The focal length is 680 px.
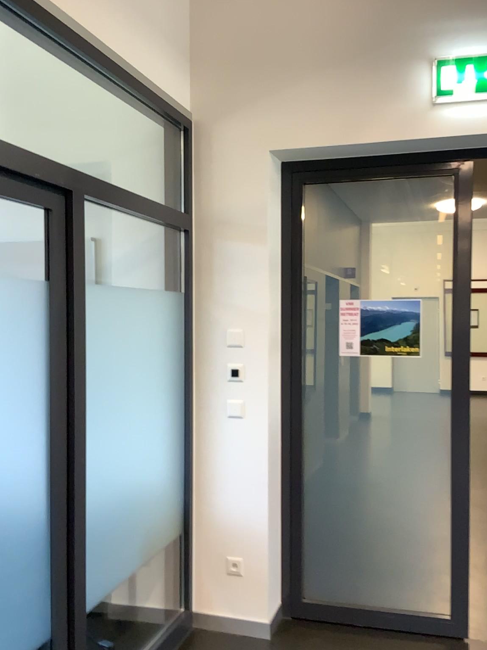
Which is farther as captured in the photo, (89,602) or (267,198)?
(267,198)

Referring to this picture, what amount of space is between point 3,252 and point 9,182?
72.5 inches

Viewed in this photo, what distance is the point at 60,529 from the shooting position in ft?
7.80

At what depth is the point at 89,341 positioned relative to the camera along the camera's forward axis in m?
2.57

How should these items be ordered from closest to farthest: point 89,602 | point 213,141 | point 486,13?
point 89,602 < point 486,13 < point 213,141

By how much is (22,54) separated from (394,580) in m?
3.50

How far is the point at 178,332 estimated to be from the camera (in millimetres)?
3515

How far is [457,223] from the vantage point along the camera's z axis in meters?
3.38

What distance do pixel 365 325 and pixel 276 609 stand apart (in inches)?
60.4

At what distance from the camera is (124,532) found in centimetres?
285

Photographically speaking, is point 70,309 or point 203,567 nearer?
point 70,309

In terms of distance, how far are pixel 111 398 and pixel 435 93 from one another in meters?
2.01

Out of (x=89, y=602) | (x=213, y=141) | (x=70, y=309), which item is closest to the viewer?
(x=70, y=309)

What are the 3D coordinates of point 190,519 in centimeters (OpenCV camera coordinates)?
(-27, 101, 352)

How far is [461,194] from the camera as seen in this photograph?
3357mm

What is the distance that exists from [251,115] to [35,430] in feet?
6.44

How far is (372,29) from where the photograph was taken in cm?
324

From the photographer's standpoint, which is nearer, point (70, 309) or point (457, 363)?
point (70, 309)

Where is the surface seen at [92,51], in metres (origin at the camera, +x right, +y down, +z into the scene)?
(-0.55, -1.00, 2.51)

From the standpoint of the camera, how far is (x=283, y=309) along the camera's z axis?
345cm

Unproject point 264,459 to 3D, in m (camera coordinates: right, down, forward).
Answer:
(0.11, 0.68, 3.43)

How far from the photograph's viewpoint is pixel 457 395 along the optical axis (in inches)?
133

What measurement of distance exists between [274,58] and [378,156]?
72cm
